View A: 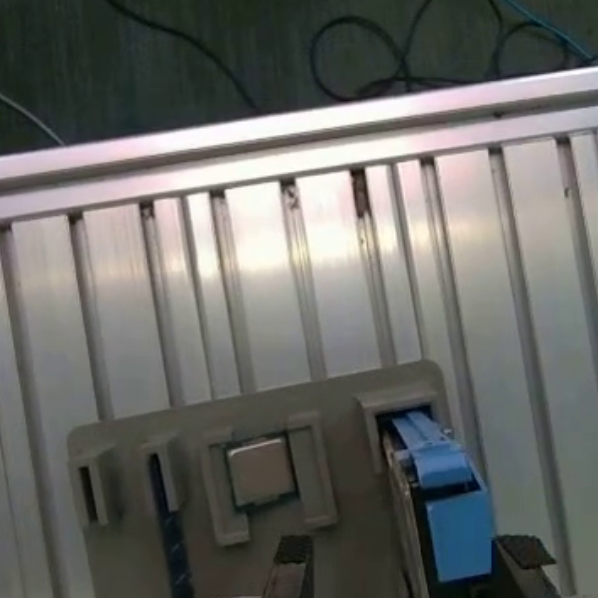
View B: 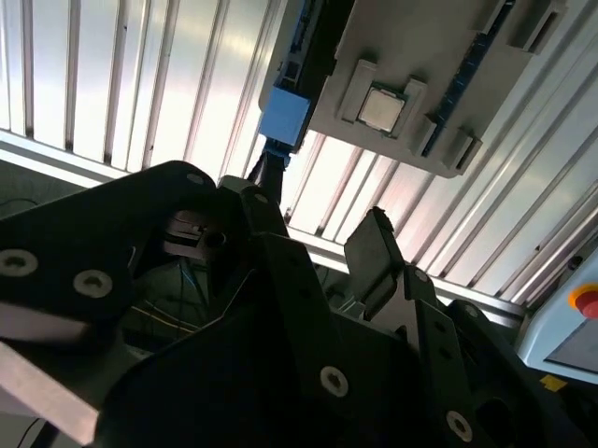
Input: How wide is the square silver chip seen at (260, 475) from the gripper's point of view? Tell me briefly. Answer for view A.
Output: The square silver chip seen at (260, 475): about 3.1 centimetres.
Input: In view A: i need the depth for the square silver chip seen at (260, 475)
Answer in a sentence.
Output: That's 35.5 centimetres.
